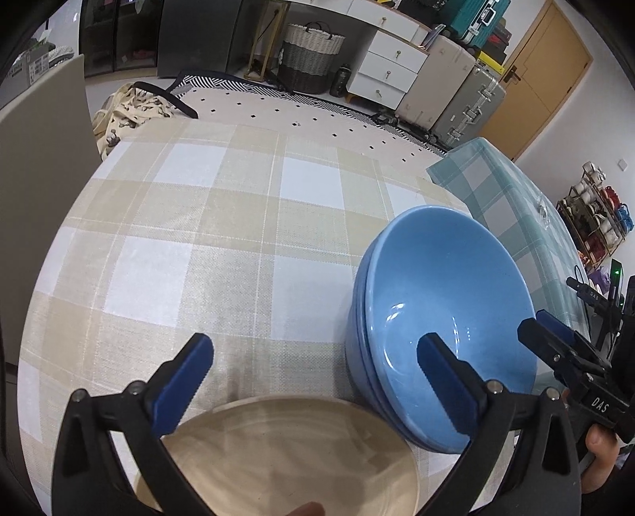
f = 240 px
What's the camera's distance to the beige plate seen at (286, 449)? Use a full sentence. The camera is separated from the beige plate seen at (286, 449) by 13.5 cm.
What's the range from the camera to the beige checked table seen at (222, 222)? Use a full sentence. Along the camera's viewing axis, the beige checked table seen at (222, 222) is 22.1 cm out.
Ranking the point at (130, 292) and the point at (475, 328) by distance from the camera, which comes out farther? Use a full sentence. Checking the point at (130, 292) against the point at (475, 328), the farther from the camera turns out to be the point at (475, 328).
